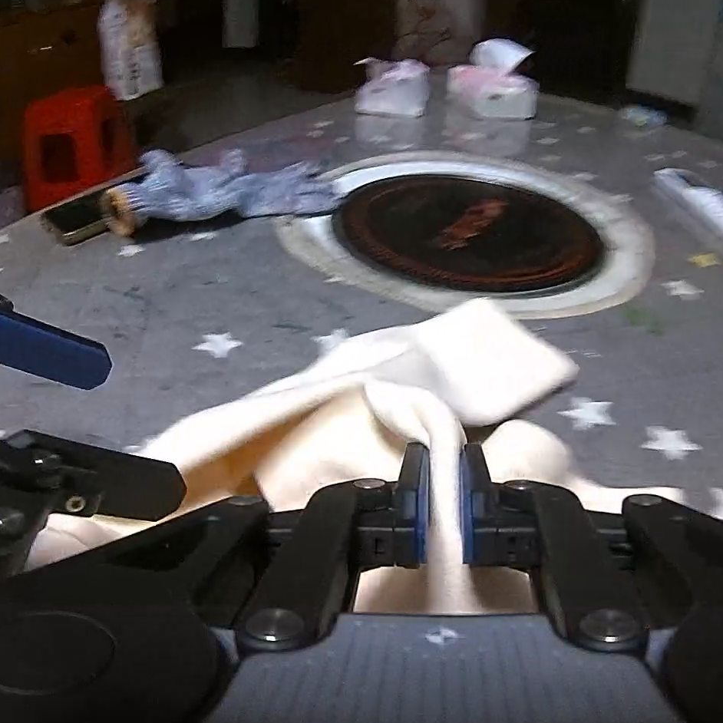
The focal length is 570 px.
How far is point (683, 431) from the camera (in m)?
0.282
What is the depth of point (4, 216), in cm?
142.2
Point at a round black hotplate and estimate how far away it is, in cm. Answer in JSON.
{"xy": [460, 234], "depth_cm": 45.9}
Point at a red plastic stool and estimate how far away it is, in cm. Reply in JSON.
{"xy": [77, 133], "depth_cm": 157.1}
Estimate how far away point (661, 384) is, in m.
0.313
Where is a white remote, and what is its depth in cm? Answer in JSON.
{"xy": [686, 189], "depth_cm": 57.8}
